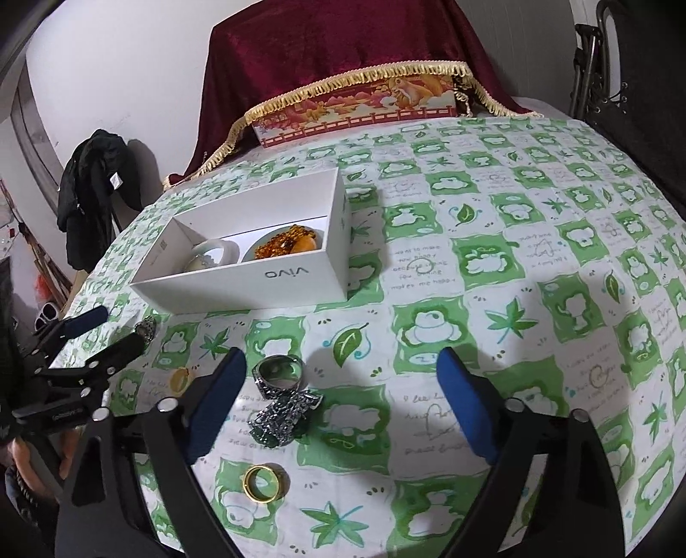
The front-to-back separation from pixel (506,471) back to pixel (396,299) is 112 millimeters.
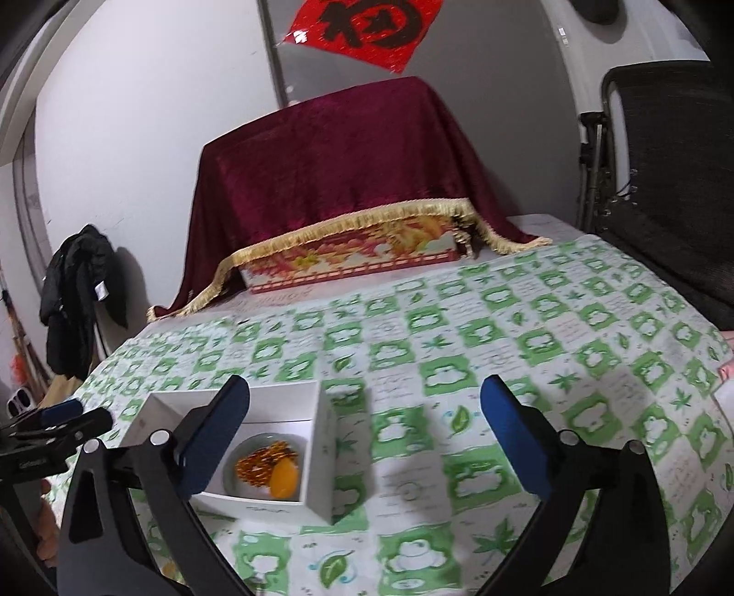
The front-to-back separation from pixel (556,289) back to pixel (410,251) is 164 millimeters.
